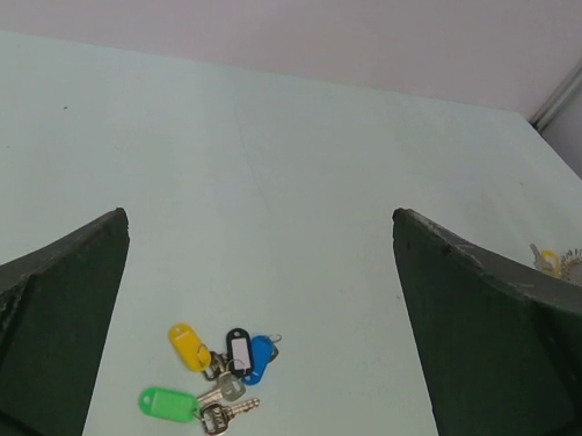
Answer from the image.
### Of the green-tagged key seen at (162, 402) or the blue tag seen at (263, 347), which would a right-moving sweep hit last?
the blue tag

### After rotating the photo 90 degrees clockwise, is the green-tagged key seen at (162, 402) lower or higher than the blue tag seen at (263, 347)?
higher

